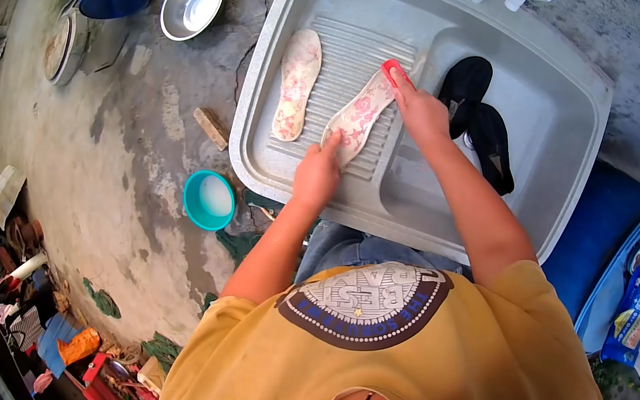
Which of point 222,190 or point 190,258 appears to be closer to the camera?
point 222,190

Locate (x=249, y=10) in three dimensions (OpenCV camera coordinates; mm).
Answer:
(-441, -1087, 1247)

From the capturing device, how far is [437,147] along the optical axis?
1.356ft

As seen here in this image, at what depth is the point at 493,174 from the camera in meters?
0.603

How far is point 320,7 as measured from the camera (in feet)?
1.494

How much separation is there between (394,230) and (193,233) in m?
1.411

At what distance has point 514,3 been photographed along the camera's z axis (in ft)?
0.638

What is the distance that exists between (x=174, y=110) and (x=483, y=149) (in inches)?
61.66

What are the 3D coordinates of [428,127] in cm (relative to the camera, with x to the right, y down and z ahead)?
(18.3, -12.4, 42.1)

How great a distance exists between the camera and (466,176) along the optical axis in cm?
38.3

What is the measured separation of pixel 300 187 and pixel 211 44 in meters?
1.341

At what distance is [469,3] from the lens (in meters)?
0.346

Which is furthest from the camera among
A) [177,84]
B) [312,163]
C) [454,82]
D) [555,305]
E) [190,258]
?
[190,258]

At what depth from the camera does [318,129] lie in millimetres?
522

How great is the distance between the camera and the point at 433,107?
0.420 meters

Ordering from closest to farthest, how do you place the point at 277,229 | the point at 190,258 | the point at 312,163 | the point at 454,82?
the point at 277,229, the point at 312,163, the point at 454,82, the point at 190,258

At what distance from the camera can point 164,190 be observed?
1516 mm

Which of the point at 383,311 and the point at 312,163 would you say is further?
the point at 312,163

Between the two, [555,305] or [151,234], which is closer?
[555,305]

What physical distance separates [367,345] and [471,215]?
25.5 centimetres

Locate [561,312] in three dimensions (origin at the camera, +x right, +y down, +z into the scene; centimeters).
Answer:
(24.4, 12.1, 17.5)

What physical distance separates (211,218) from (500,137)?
4.680 feet

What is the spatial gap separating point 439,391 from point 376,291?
5.11 inches
